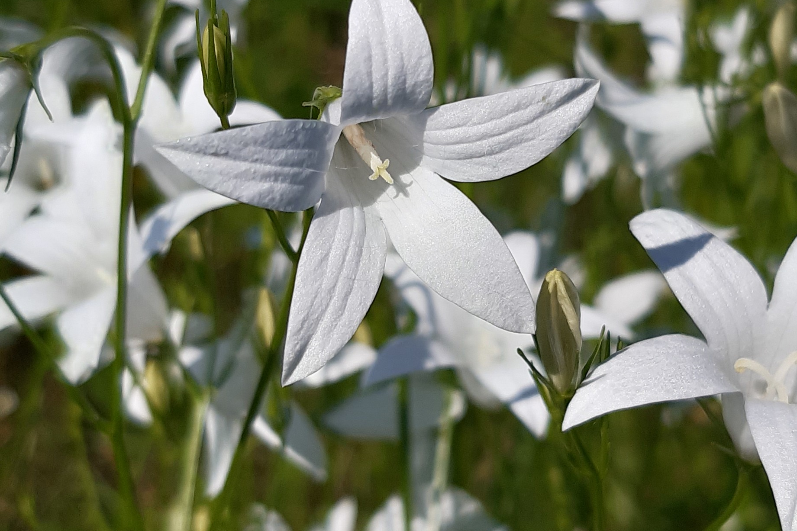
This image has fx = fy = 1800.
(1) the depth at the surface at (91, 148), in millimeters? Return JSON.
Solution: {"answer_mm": 199}
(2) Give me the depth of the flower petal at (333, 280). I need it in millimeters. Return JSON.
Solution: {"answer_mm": 148}
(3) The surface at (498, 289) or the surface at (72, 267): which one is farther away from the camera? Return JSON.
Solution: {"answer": "surface at (72, 267)"}
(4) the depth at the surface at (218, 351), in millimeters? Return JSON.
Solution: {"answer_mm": 207}
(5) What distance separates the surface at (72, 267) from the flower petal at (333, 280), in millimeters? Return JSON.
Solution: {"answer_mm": 68}
